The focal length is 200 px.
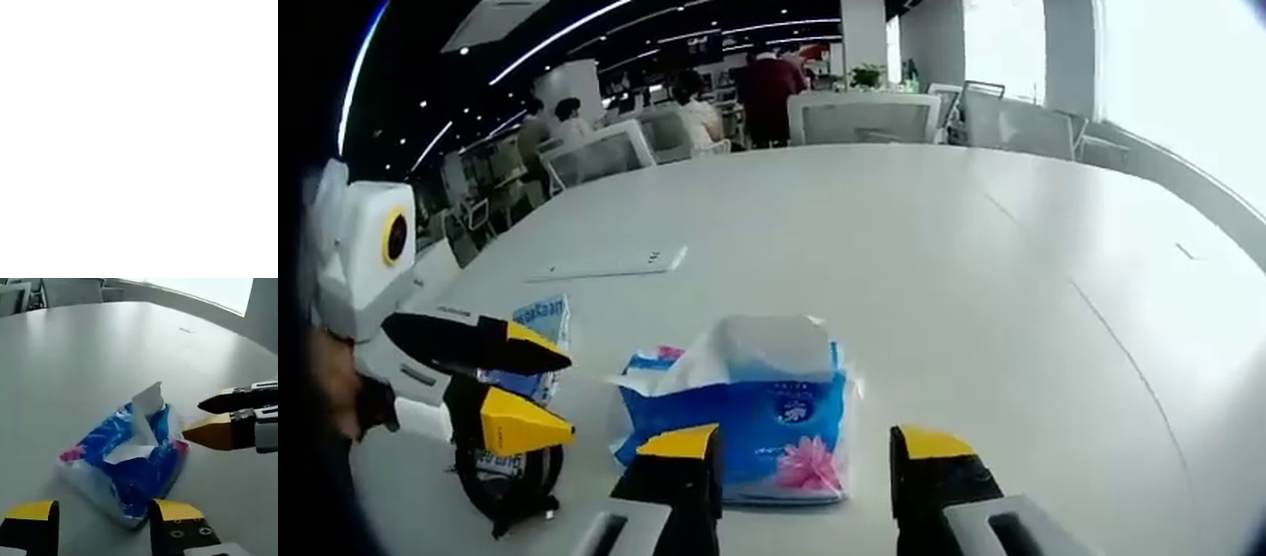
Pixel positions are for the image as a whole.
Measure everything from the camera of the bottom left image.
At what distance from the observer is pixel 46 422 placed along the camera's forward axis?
259 mm

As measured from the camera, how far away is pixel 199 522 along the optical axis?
8.5 centimetres

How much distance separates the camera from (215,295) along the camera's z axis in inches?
60.93

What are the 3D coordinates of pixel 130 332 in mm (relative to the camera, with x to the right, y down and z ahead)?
(-22, -257, 578)

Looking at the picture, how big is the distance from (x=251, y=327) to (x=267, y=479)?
67.00 inches

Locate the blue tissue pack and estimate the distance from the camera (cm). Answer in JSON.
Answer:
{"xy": [125, 463], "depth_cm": 17.7}

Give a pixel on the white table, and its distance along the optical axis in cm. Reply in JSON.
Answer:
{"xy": [57, 366], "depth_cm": 37.1}

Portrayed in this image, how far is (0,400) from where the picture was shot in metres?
0.273

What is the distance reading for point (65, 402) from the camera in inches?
11.65

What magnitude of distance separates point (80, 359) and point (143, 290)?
1940 millimetres

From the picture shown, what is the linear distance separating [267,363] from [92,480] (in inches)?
31.84

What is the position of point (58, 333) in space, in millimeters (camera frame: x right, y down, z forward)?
(-228, -240, 509)

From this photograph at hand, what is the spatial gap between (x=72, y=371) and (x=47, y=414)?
12.6 cm

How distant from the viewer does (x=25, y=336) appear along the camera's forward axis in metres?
0.476

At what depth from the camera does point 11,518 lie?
7.2 cm

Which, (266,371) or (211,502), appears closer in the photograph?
(211,502)

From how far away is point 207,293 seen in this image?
158.0cm

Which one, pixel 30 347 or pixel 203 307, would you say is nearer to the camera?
pixel 30 347

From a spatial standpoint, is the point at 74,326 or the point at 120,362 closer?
the point at 120,362
